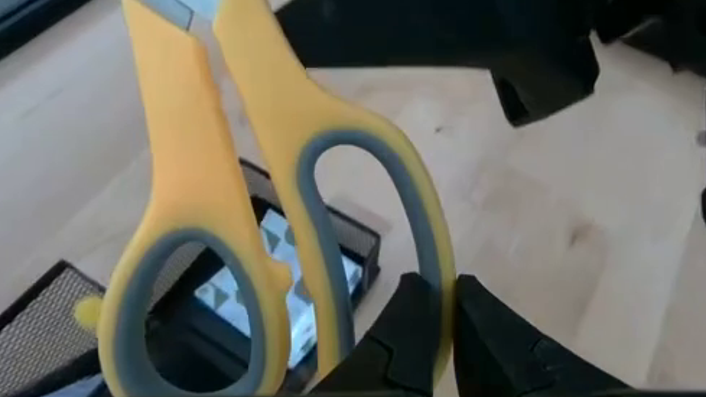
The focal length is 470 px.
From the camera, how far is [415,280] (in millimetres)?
100

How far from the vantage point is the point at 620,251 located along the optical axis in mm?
312

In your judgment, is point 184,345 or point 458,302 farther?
point 184,345

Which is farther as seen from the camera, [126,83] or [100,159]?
[126,83]

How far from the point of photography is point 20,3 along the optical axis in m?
0.414

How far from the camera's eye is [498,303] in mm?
86

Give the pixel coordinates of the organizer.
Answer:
[293,254]

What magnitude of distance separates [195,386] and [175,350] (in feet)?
0.084

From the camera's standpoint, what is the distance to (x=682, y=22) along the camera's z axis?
0.102 m

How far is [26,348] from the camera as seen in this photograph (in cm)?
19.7

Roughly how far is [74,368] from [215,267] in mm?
102

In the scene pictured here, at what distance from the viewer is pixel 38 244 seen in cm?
32.0

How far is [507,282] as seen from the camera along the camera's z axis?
30.2cm

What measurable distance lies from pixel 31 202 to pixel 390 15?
33.0 cm

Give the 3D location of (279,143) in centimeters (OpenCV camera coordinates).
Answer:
(-1.5, -1.2, 10.1)

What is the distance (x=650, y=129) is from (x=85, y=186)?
0.438 metres

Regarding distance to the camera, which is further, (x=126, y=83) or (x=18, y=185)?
(x=126, y=83)

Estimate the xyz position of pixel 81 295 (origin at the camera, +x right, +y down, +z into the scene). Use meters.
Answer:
(-0.111, 0.040, 0.200)
